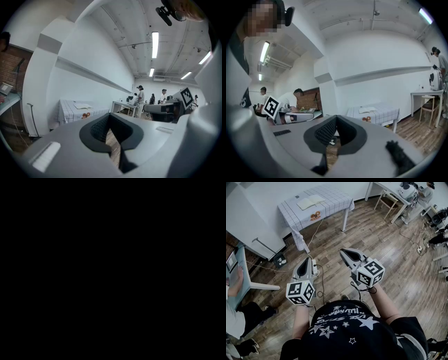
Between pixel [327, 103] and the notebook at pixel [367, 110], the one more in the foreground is the notebook at pixel [367, 110].
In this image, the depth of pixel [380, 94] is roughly 1.026 m.
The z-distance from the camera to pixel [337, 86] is 1.360 m.
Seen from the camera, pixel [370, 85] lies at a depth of 1.116 m.
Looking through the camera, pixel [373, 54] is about 1.003 m away.
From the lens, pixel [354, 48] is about 1.156 m away.
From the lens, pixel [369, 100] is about 1.098 m away.
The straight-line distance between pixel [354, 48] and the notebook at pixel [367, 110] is 1.494 m.
